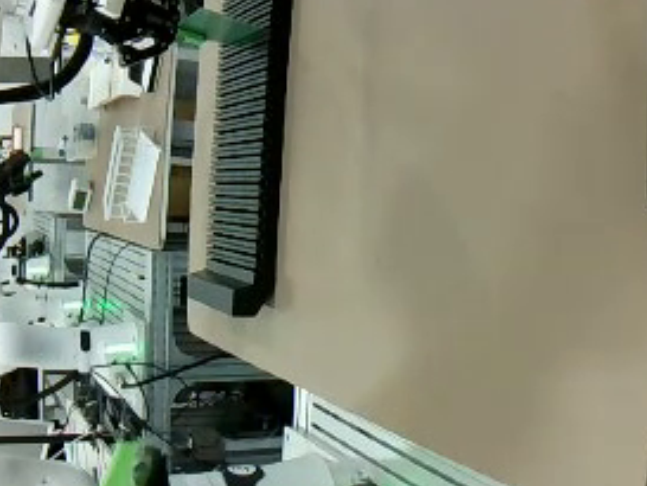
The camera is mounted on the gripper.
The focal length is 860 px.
true distance the point at 264,62 to the point at 380,321 (inches) = 14.1
distance the point at 290,283 to the point at 577,13 (inches) = 18.6
camera depth of the point at 380,321 (inches) = 28.3
greater camera distance (the point at 205,91, the point at 567,446) = point at 205,91
closer: the point at 100,91 or the point at 290,283 = point at 290,283
